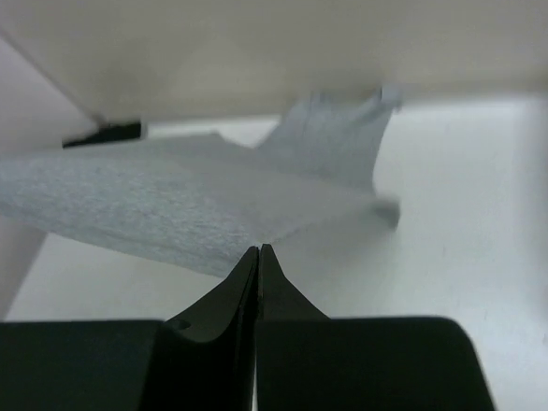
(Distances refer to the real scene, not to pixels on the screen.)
What's the straight distance from the point at (507, 172) over to the point at (319, 304)? Use a full sentence.
The straight-line distance between the point at (507, 172) and the point at (319, 304) is 12.1 inches.
What's the straight distance from the point at (98, 54) over to the point at (405, 111)? Use a full sentence.
The straight-line distance between the point at (98, 54) and the point at (405, 111) is 23.6 inches.
What's the straight distance from the point at (187, 356) over to the point at (348, 77)? Use a full sentence.
The straight-line distance between the point at (187, 356) and the point at (348, 77) is 25.7 inches.
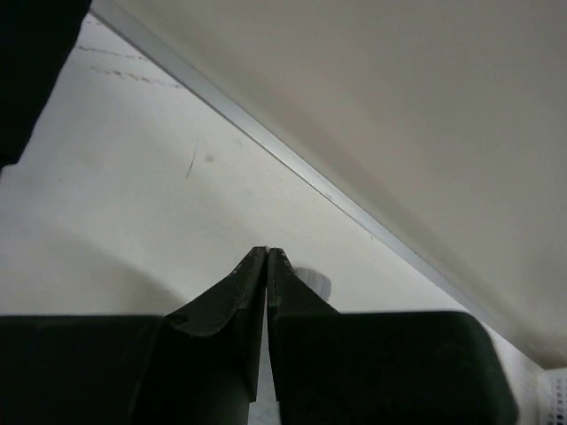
What's the straight distance from the point at (516, 279) over to the point at (167, 191)? Use a full sentence.
The straight-line distance between the point at (516, 279) and the point at (167, 191) is 17.0 inches.
What's the straight distance from the point at (311, 202) over to the point at (27, 84)? Use a full sentence.
The straight-line distance between the point at (311, 202) and the point at (27, 84) is 10.2 inches.
What's the straight distance from the point at (139, 74) over to the point at (445, 235)? Use a full sentence.
The straight-line distance between the point at (139, 74) and the point at (445, 235) is 14.6 inches.
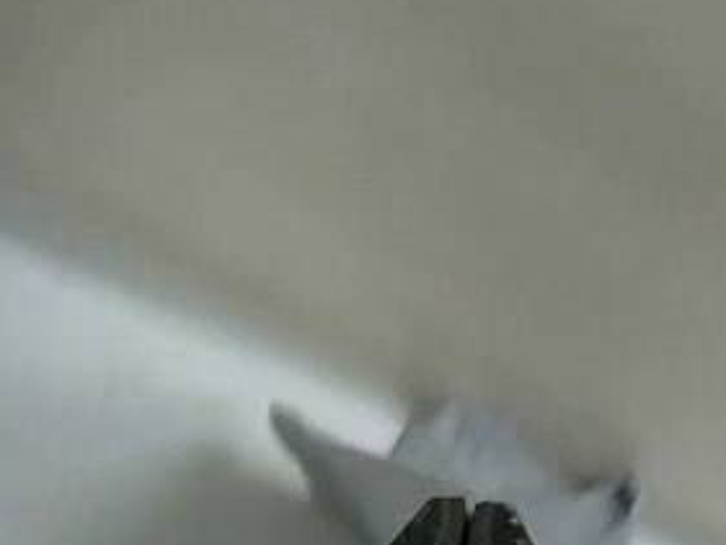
What's the straight distance from the point at (277, 107) over to the point at (538, 52)? Use a full sentence.
The straight-line distance between the point at (277, 107) and the point at (538, 52) is 5.6 inches.
What's the straight distance from the point at (647, 107) over to the point at (554, 99)? Use a full sentence.
The straight-line distance between the point at (647, 107) and the point at (554, 99) is 1.9 inches.
What's the straight distance from the point at (130, 468) over to the point at (660, 55)? Use a full sentence.
The straight-line distance between the point at (130, 468) and the point at (660, 55) is 13.7 inches.
